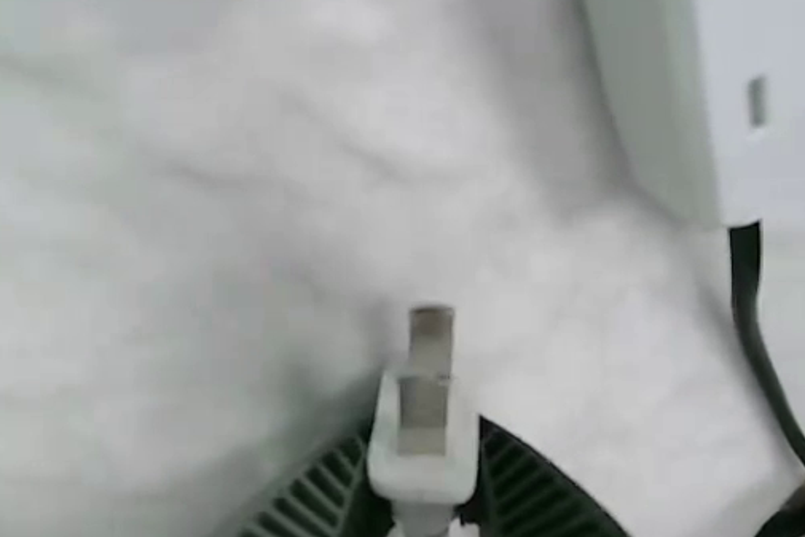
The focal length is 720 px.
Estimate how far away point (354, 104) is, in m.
0.08
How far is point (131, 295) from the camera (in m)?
0.09
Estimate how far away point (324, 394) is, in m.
0.11
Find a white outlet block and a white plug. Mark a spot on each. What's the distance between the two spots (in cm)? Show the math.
White outlet block: pixel (743, 35), depth ≈ 7.4 cm
White plug: pixel (421, 458), depth ≈ 10.1 cm
Gap in the image plane ≈ 6.0 cm
Depth gap = 10.1 - 7.4 = 2.7 cm
Distance = sqrt(gap in the image plane^2 + depth gap^2) = sqrt(6.0^2 + 2.7^2) = 6.6 cm
